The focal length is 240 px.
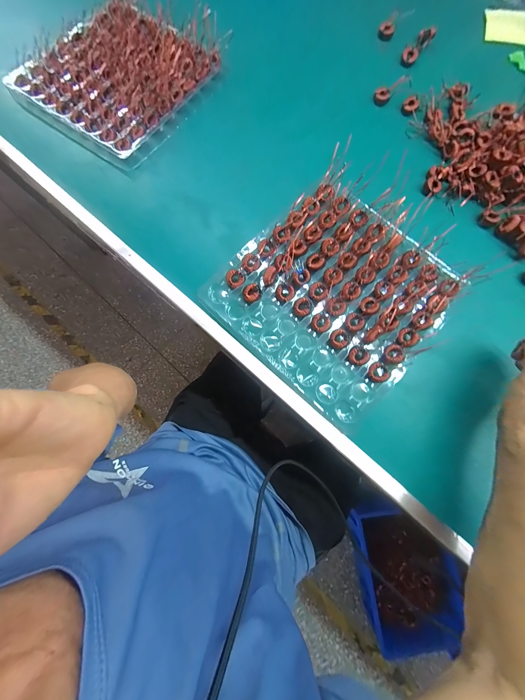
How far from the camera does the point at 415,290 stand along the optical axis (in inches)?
13.20

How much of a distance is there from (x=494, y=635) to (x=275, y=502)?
0.257 meters

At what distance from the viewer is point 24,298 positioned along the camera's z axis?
112.2cm

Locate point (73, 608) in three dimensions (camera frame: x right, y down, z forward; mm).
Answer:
(-110, 150, 139)

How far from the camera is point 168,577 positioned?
177mm

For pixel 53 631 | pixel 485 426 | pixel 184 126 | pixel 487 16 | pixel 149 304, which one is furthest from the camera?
pixel 149 304

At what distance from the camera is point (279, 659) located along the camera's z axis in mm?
175

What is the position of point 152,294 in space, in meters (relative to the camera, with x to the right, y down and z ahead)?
(-0.518, -0.261, 1.130)

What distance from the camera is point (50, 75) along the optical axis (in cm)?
42.6

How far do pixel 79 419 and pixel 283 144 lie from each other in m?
0.636

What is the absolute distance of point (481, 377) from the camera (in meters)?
0.361

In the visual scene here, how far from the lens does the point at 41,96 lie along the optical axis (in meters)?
0.409

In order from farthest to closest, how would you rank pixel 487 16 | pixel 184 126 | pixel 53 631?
pixel 487 16 > pixel 184 126 > pixel 53 631

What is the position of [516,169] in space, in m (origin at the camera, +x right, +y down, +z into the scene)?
(0.379, -0.269, 0.359)

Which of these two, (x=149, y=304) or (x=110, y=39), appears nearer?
(x=110, y=39)

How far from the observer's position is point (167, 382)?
1.057 metres

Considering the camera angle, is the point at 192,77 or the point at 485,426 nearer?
the point at 485,426

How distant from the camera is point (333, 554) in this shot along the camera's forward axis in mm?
962

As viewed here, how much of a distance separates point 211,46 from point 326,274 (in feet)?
1.578

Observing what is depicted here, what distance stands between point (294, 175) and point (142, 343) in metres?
0.895

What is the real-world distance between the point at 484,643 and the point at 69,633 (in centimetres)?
33.8

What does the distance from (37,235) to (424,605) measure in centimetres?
217.2

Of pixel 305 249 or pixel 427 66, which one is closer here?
pixel 305 249
